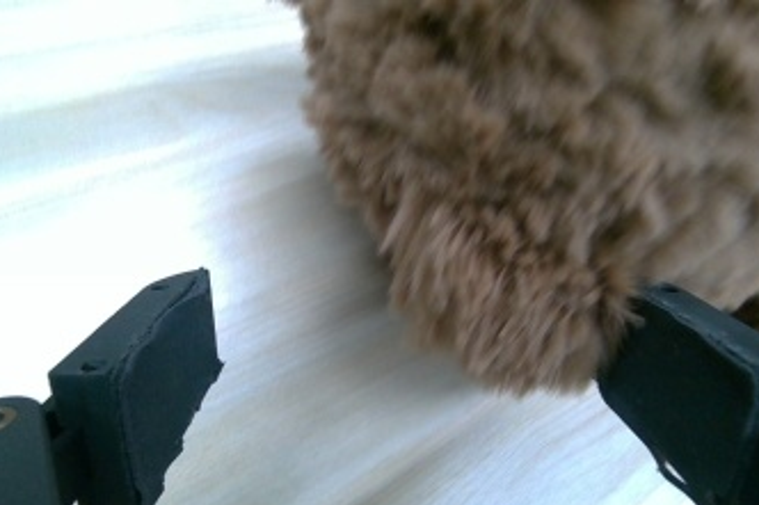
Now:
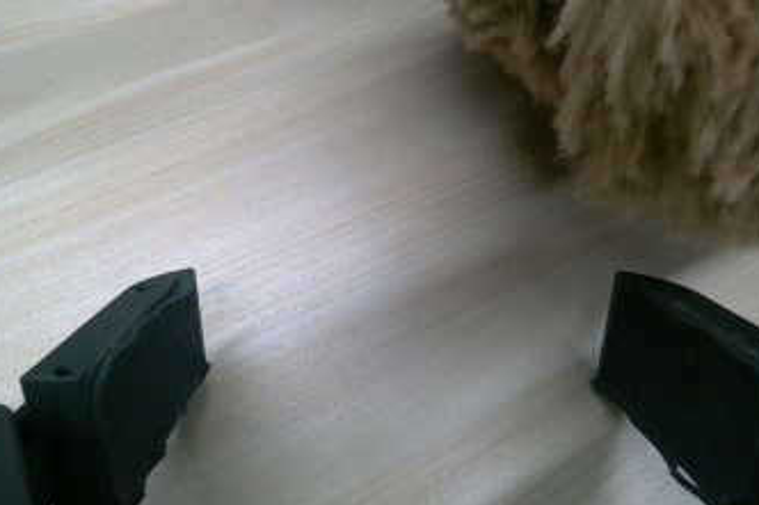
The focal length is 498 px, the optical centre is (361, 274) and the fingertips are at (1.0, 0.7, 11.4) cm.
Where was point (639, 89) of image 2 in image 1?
[428, 298]
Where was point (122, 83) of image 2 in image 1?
[33, 177]
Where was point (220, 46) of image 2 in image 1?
[131, 147]
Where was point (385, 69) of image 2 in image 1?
[276, 183]
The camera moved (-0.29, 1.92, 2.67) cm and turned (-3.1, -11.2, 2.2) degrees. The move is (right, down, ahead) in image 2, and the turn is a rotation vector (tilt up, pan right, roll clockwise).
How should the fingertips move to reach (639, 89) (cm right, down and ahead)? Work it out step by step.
In image 1: (428, 298)
Lens distortion: small
With the camera's turn undone = (428, 298) rotated by (3.1, 11.2, -2.2) degrees = (531, 267)
Disparity in y = 267 − 89 = 178 px
Pixels from centre = 267 − 274 = -7 px
Depth = (focal length × move down − pixels from centre × move ahead) ÷ disparity = (498 × 1.92 − (-7) × 2.67) ÷ 178 = (956.16 − (-18.69)) ÷ 178 = 974.85 ÷ 178 = 5.5 cm
Right of the camera = (x − centre x) × depth ÷ focal length = (639 − 361) × 5.5 ÷ 498 = 3.1 cm
Down from the camera = (y − centre y) × depth ÷ focal length = (89 − 274) × 5.5 ÷ 498 = -2.0 cm
From the fingertips = (right, down, depth) − fingertips = (3.1, -2.0, 5.5) − (1.0, 0.7, 11.4) = (2.1, -2.7, -5.9) cm
Is that point where the fingertips would close? no
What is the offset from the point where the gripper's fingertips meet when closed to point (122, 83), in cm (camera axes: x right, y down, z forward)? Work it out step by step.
In image 1: (33, 177)
Lens distortion: small
With the camera's turn undone = (33, 177) rotated by (3.1, 11.2, -2.2) degrees = (152, 170)
Disparity in y = 170 − 83 = 87 px
Pixels from centre = 170 − 274 = -104 px
Depth = (focal length × move down − pixels from centre × move ahead) ÷ disparity = (498 × 1.92 − (-104) × 2.67) ÷ 87 = (956.16 − (-277.68)) ÷ 87 = 1233.84 ÷ 87 = 14.2 cm
Right of the camera = (x − centre x) × depth ÷ focal length = (122 − 361) × 14.2 ÷ 498 = -6.8 cm
Down from the camera = (y − centre y) × depth ÷ focal length = (83 − 274) × 14.2 ÷ 498 = -5.4 cm
From the fingertips = (right, down, depth) − fingertips = (-6.8, -5.4, 14.2) − (1.0, 0.7, 11.4) = (-7.8, -6.1, 2.8) cm
Is that point where the fingertips would close? no
